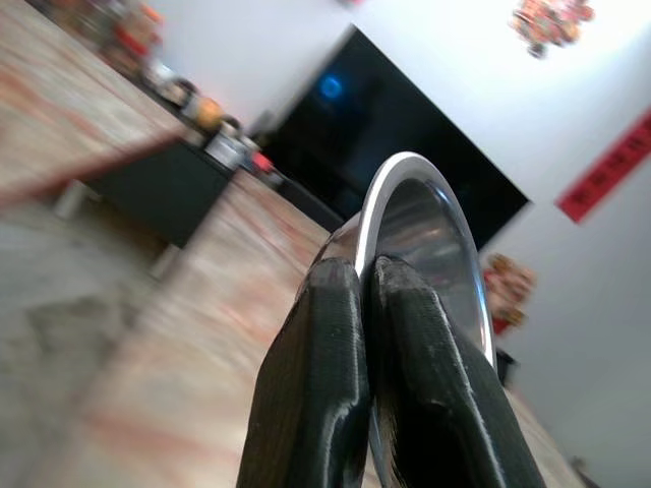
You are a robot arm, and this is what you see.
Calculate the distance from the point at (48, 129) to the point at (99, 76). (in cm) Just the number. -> 34.7
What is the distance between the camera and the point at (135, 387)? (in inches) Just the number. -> 11.1
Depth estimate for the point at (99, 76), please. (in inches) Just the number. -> 30.1
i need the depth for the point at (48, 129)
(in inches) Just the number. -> 19.0
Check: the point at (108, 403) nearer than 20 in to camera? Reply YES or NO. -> YES
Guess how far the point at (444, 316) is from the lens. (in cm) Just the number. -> 7.0
